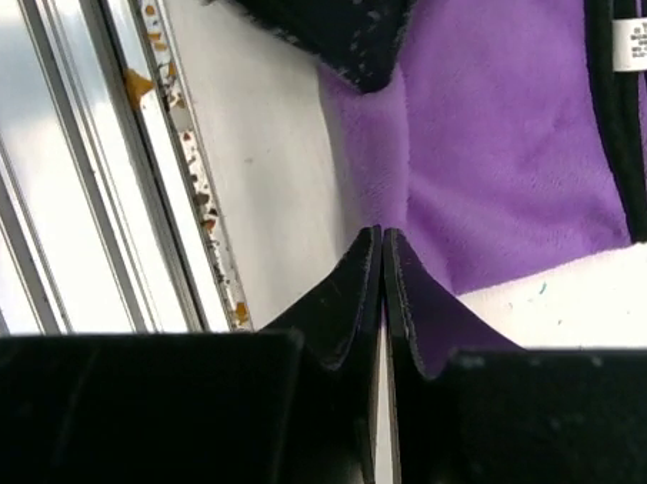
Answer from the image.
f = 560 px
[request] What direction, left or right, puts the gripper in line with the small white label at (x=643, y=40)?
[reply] right
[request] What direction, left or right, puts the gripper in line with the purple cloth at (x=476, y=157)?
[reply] right
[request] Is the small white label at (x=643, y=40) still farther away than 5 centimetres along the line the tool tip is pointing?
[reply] yep
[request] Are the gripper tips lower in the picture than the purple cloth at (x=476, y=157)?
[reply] yep
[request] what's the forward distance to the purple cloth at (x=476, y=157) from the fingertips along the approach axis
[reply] 65 millimetres
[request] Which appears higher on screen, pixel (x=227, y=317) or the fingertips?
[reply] the fingertips
